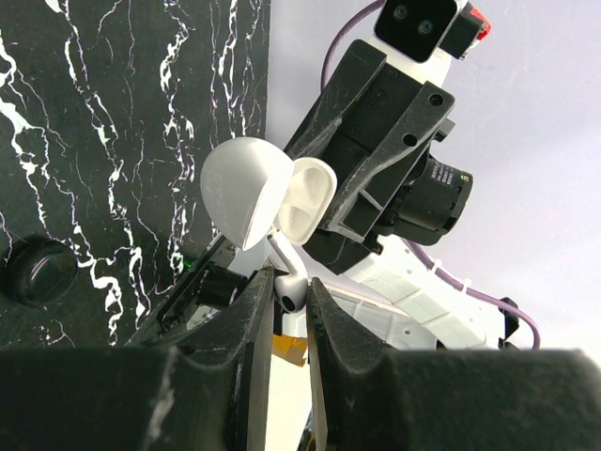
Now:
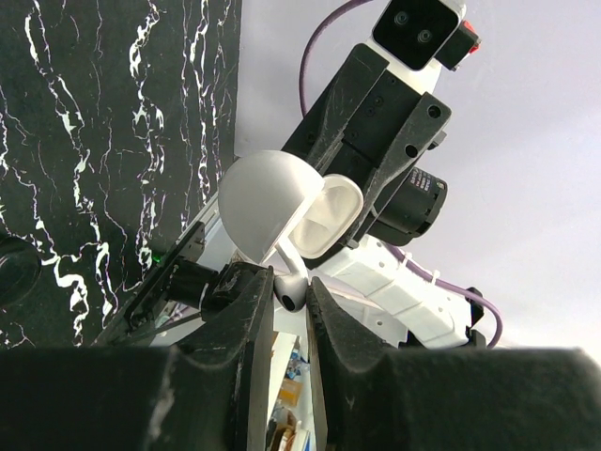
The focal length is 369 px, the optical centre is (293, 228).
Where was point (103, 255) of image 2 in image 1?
[136, 259]
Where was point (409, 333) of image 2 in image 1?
[438, 342]
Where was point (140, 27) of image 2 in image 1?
[170, 45]
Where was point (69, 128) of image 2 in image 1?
[104, 140]
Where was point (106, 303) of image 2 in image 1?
[139, 304]
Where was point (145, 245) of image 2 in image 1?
[176, 250]
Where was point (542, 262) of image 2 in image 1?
[589, 272]
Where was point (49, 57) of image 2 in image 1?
[86, 76]
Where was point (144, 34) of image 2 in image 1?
[173, 51]
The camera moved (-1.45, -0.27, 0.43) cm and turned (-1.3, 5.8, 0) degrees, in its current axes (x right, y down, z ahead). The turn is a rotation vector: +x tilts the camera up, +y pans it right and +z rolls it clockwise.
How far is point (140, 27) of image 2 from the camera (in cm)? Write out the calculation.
Match in image 1: (170, 45)
Lens distortion: small
With the camera's turn undone = (170, 45) rotated by (1.3, -5.8, 0) degrees = (125, 27)
Parallax in x = 125 - 140 = -15 px
Pixels from centre = 125 - 293 = -168 px
Depth = (focal length * move right - pixels from centre * move ahead) / parallax = (369 * (-1.45) - (-168) * 0.43) / (-15) = (-535.05 - (-72.24)) / (-15) = -462.81 / (-15) = 30.9 cm
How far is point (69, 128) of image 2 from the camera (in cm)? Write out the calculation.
Match in image 1: (104, 140)
Lens distortion: small
With the camera's turn undone = (104, 140) rotated by (1.3, -5.8, 0) degrees = (53, 125)
Parallax in x = 53 - 69 = -16 px
Pixels from centre = 53 - 293 = -240 px
Depth = (focal length * move right - pixels from centre * move ahead) / parallax = (369 * (-1.45) - (-240) * 0.43) / (-16) = (-535.05 - (-103.2)) / (-16) = -431.85 / (-16) = 27.0 cm
